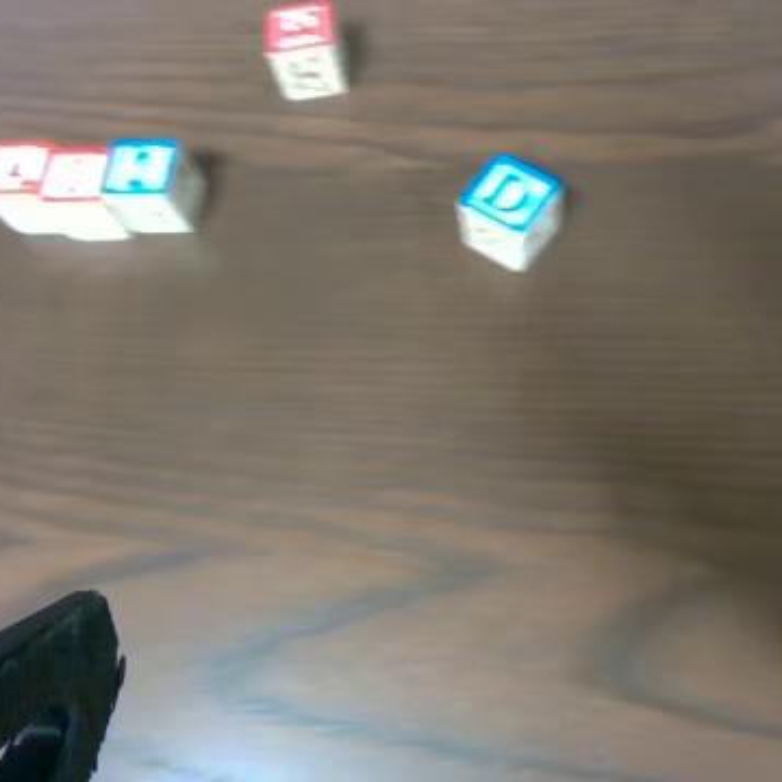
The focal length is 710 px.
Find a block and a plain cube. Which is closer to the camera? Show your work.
Block: at (513, 196), depth ≈ 28.2 cm
Plain cube: at (16, 159), depth ≈ 31.3 cm
Comparison: 28.2 < 31.3
Closer to the camera: block
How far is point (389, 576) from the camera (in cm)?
26.4
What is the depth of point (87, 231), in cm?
32.4
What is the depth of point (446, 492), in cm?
27.3
